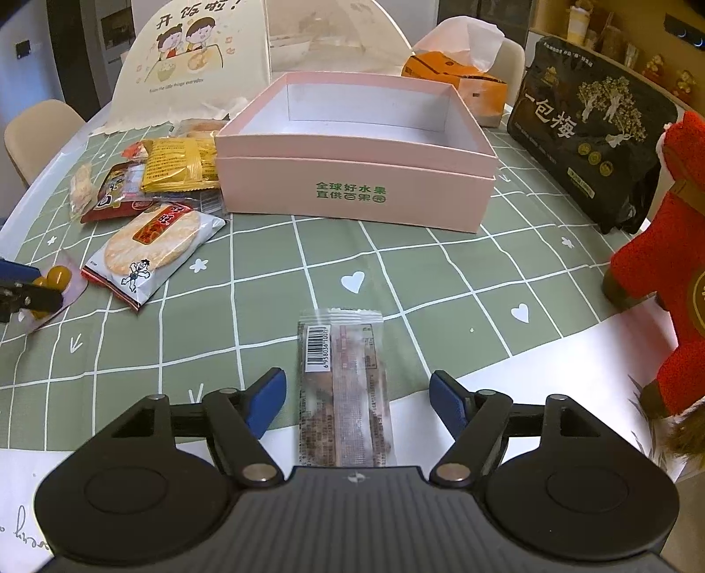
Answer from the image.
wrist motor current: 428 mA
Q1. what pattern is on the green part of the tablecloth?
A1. a white grid with little hearts and flowers

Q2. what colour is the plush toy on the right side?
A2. the plush toy is mostly red.

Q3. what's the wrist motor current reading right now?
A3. 428 mA

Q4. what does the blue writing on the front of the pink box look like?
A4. the writing is green, not blue

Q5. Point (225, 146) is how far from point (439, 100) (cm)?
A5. 26.2

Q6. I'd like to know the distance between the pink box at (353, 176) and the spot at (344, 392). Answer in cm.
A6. 14.2

